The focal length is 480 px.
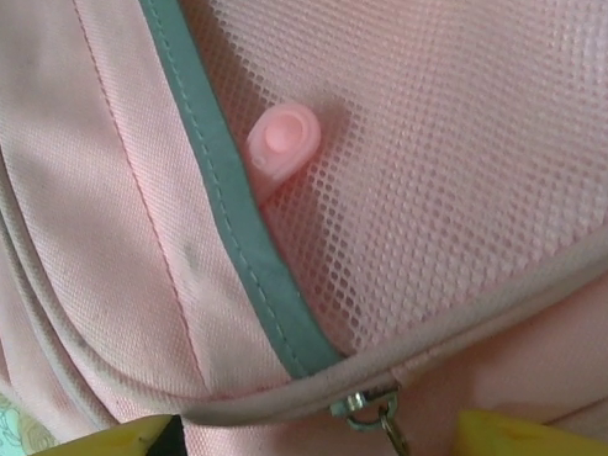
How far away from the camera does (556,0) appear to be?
3.07 inches

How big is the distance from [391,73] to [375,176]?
19 mm

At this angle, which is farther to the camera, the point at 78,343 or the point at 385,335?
the point at 78,343

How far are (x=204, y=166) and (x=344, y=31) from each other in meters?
0.037

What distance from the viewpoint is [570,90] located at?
0.076 metres

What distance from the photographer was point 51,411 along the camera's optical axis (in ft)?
0.427

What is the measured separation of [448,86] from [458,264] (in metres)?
0.030

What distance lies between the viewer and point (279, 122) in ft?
0.288

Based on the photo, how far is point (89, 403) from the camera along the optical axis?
0.340 feet

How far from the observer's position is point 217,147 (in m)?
0.091

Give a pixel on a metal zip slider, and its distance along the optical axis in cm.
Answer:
[368, 407], 7.7 cm

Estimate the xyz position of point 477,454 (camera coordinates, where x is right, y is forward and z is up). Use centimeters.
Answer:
(2.9, 7.9, -3.8)

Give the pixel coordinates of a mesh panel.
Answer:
(493, 142)

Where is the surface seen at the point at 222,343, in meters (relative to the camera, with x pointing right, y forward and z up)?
(-0.015, 0.087, -0.021)

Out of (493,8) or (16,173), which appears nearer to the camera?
(493,8)

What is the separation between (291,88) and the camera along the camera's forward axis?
9.3 cm

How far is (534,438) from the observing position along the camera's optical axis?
0.074 metres

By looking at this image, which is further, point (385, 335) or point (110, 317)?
point (110, 317)

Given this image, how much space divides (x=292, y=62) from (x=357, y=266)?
4.2 cm

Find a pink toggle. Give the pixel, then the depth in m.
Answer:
(284, 142), 0.087 m
